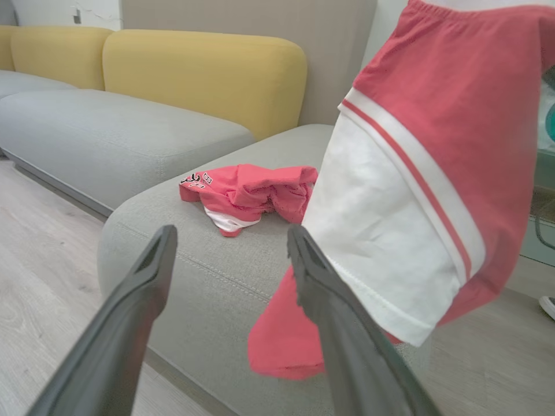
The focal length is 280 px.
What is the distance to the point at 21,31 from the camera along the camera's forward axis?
1735 millimetres

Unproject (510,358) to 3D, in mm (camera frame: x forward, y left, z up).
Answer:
(772, -586, -380)

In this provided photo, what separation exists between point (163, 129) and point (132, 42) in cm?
85.2

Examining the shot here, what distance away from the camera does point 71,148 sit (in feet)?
2.868

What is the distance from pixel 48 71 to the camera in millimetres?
1663

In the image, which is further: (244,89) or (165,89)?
(165,89)

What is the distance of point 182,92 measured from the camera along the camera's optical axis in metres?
1.292

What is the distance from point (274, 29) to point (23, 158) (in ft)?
4.115

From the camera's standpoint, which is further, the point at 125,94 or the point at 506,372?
the point at 125,94

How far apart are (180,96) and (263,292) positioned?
1224mm

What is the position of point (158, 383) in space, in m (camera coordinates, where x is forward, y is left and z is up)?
(0.552, 0.242, -0.359)

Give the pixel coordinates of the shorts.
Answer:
(425, 173)

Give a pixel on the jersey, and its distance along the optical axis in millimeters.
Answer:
(246, 193), 412 millimeters

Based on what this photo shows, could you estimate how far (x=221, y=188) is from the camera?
44.0 cm

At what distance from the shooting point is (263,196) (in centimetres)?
42.7

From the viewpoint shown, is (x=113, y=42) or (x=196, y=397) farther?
(x=113, y=42)

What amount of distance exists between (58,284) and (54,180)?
20.28 inches

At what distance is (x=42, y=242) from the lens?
81.9 cm

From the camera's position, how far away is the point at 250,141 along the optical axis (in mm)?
1128
